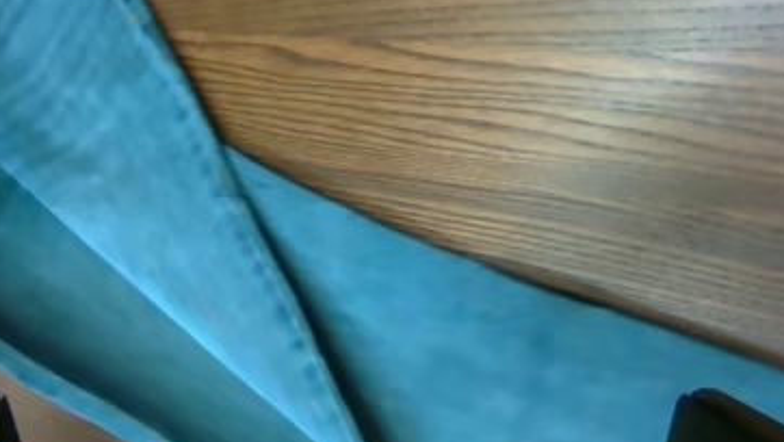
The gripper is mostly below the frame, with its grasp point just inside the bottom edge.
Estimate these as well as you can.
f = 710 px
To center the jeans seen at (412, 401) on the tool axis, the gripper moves 4.0 cm right and 21.5 cm down.
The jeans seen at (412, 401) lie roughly 32.2 cm from the fingertips.
